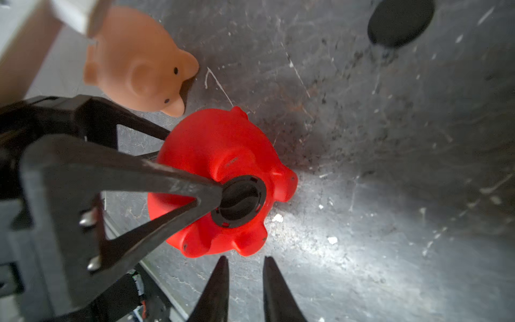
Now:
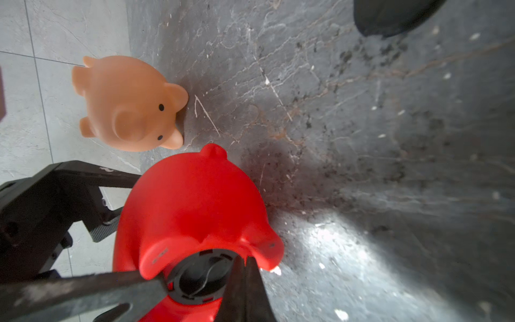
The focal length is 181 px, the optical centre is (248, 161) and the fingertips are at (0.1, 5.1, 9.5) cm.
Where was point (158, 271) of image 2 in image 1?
[223, 179]
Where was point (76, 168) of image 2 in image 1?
[111, 104]
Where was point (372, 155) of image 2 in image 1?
[368, 123]
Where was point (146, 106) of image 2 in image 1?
[163, 65]
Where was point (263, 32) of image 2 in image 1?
[293, 25]
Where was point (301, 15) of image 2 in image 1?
[328, 20]
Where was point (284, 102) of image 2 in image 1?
[305, 83]
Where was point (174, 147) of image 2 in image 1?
[174, 114]
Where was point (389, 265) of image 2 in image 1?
[370, 196]
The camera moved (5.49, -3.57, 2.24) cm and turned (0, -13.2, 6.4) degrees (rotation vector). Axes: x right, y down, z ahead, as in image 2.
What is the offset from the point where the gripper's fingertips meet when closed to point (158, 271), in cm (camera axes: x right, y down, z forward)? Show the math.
Match in image 1: (223, 179)
Lens distortion: small
Without the rotation = (223, 179) rotated by (0, 13.2, -6.4) degrees = (267, 179)
Shift in x = 267 − 158 = 109 px
Pixels from centre = 267 − 248 = 19 px
Depth = (focal length × move right − pixels from centre × move ahead) ÷ shift = (181 × 5.49 − 19 × 2.24) ÷ 109 = (993.69 − 42.56) ÷ 109 = 951.13 ÷ 109 = 8.7 cm
Right of the camera ≈ -4.3 cm
Down from the camera ≈ 5.0 cm
From the fingertips = (right, down, depth) − fingertips = (-4.3, 5.0, 8.7) − (0.1, 5.1, 9.5) = (-4.4, -0.1, -0.8) cm
If I closed now, would that point be between the fingertips? maybe
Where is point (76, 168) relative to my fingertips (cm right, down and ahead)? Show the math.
Match in image 1: (111, 104)
Lens distortion: small
Without the rotation = (111, 104) rotated by (0, 13.2, -6.4) degrees = (163, 123)
Shift in x = 163 − 76 = 87 px
Pixels from centre = 163 − 248 = -85 px
Depth = (focal length × move right − pixels from centre × move ahead) ÷ shift = (181 × 5.49 − (-85) × 2.24) ÷ 87 = (993.69 − (-190.4)) ÷ 87 = 1184.09 ÷ 87 = 13.6 cm
Right of the camera = (x − centre x) × depth ÷ focal length = (76 − 248) × 13.6 ÷ 181 = -12.9 cm
Down from the camera = (y − centre y) × depth ÷ focal length = (168 − 161) × 13.6 ÷ 181 = 0.5 cm
From the fingertips = (right, down, depth) − fingertips = (-12.9, 0.5, 13.6) − (0.1, 5.1, 9.5) = (-13.0, -4.6, 4.1) cm
If I closed now, would that point be between the fingertips? no
